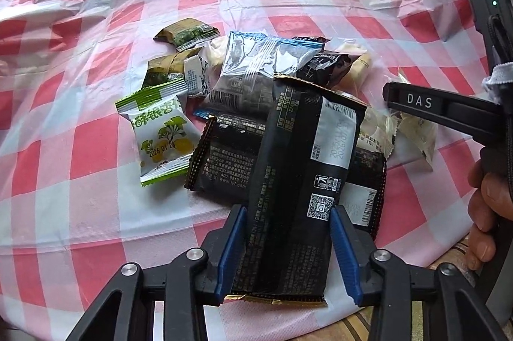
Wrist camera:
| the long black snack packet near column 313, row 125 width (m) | 0.05 |
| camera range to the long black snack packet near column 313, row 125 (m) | 0.12 |
